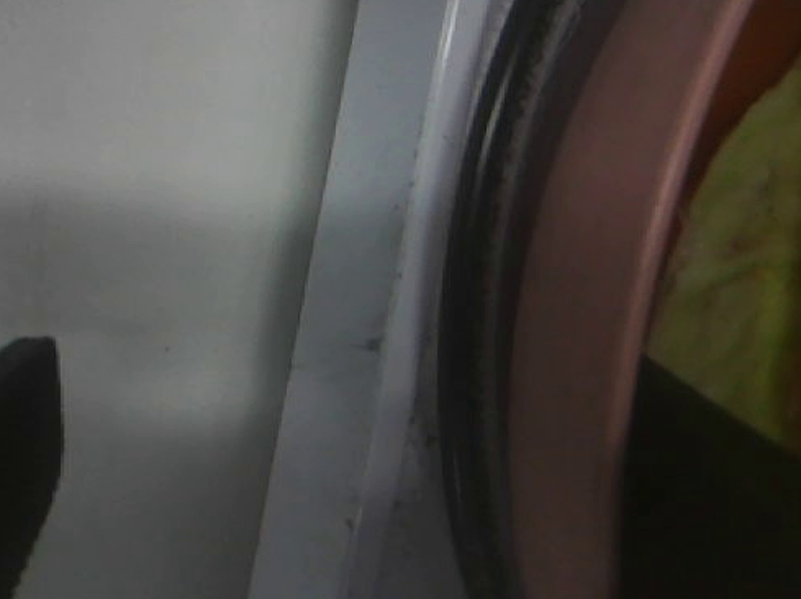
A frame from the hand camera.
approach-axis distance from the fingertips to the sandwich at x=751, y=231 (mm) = 19
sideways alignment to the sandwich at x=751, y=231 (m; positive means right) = 0.071
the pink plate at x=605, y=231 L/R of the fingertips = right
